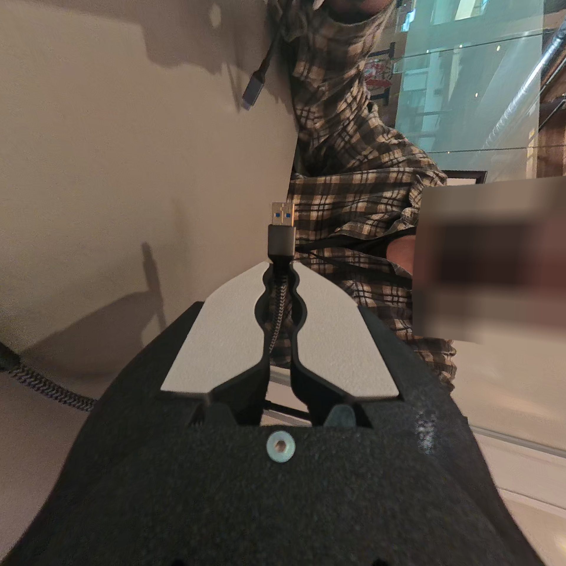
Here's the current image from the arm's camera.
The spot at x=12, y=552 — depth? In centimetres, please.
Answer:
Looks like 3.9 centimetres.
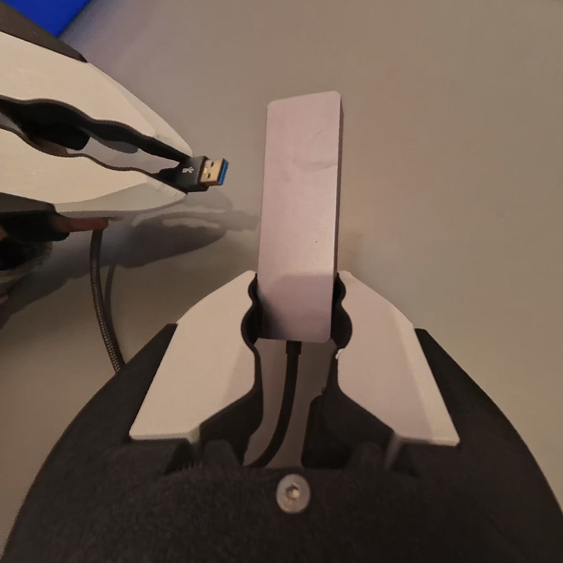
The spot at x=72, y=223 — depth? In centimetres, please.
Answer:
Looks like 16.7 centimetres.
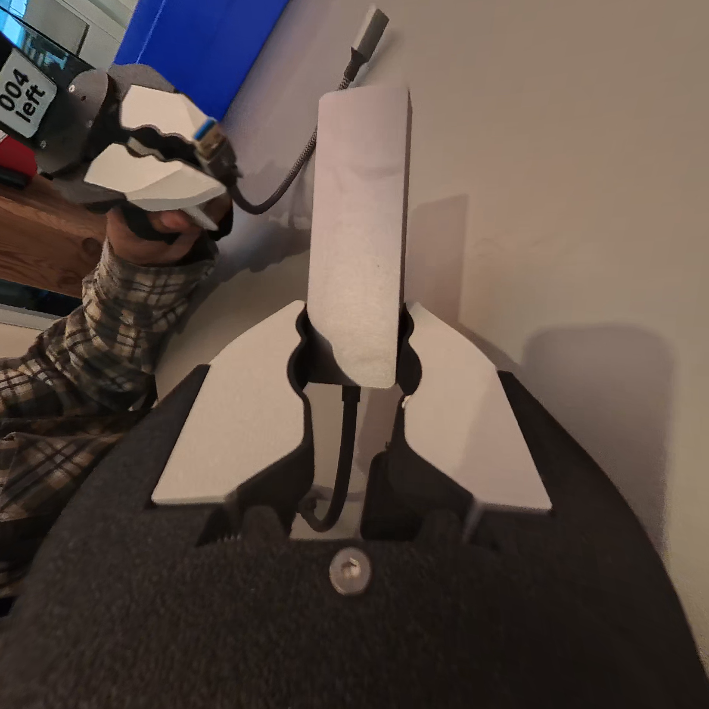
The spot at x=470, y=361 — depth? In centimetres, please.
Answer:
Looks like 9.7 centimetres.
